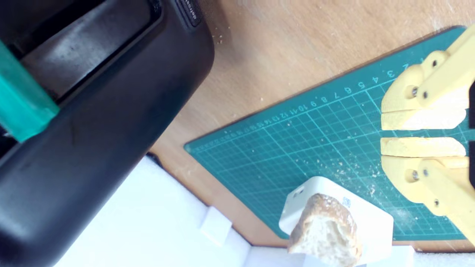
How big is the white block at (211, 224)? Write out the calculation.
Physical size ≈ 7.1 cm
Edge pixels: (203, 220), (228, 232)
Size in the image = √((228 - 203)² + (232 - 220)²) = 28 px
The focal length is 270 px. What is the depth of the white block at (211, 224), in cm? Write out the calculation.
Distance = focal length · physical size / size in the image = 270 · 7.1 / 28 = 68.5 cm
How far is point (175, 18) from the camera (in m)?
0.239
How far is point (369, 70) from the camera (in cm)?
27.2
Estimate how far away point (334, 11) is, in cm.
25.1
